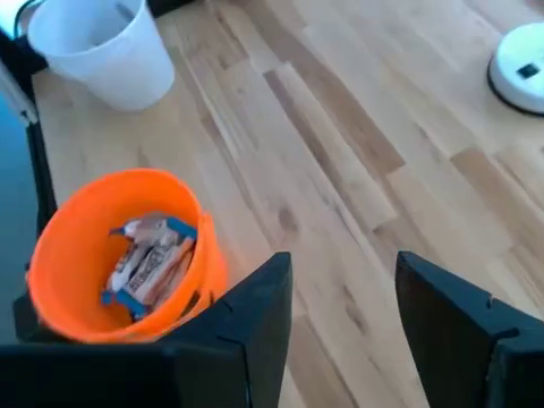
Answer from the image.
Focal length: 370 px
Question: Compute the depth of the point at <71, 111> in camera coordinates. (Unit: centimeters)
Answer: 57.7 cm.

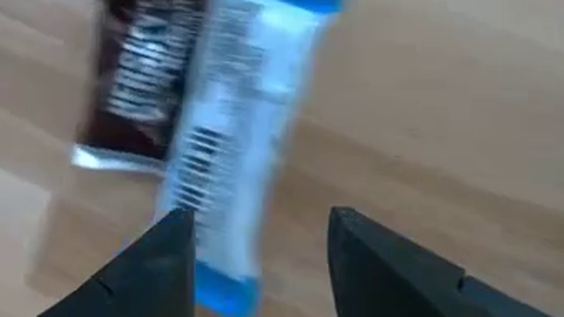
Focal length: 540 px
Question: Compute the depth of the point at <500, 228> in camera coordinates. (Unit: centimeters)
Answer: 14.6 cm.

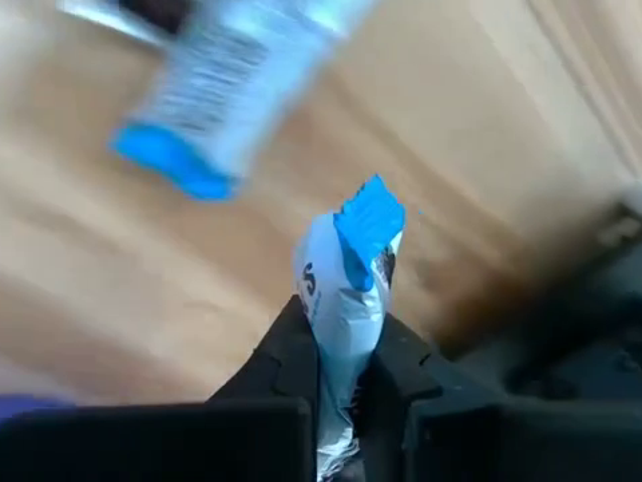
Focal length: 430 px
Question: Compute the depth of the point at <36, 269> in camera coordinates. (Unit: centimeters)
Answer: 15.5 cm.

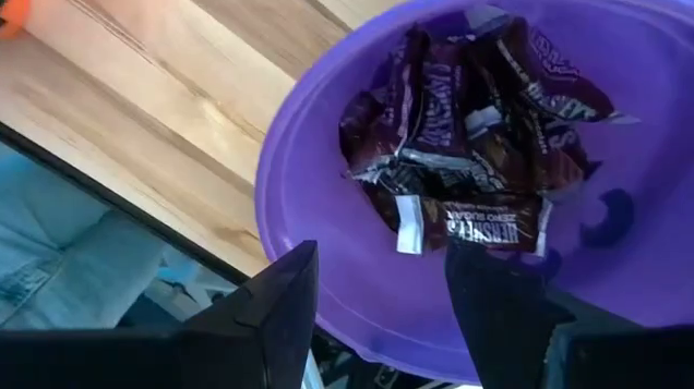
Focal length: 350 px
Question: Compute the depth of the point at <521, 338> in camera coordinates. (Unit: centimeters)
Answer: 6.6 cm.

